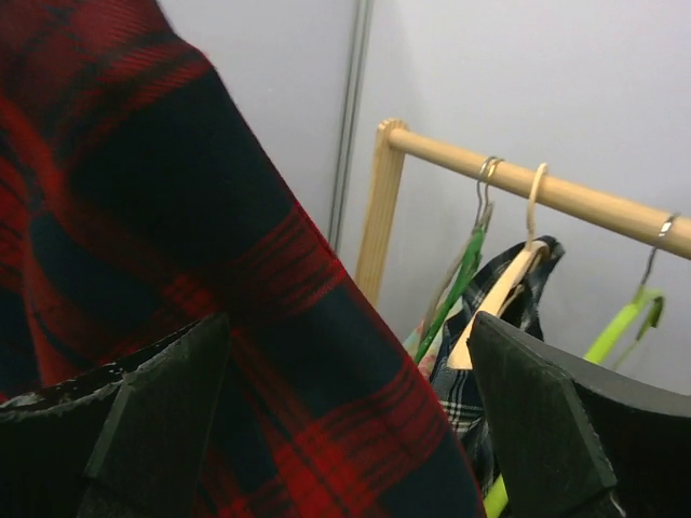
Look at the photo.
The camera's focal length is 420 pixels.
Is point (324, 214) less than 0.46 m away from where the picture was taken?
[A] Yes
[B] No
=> B
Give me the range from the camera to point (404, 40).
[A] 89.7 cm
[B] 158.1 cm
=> A
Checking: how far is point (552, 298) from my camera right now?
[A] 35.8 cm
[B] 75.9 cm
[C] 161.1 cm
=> B
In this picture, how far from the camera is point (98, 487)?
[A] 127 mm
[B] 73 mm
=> B
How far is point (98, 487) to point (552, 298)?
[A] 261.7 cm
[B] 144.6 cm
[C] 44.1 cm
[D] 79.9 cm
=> D
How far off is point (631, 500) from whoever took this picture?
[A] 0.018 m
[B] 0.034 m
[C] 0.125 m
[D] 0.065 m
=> D
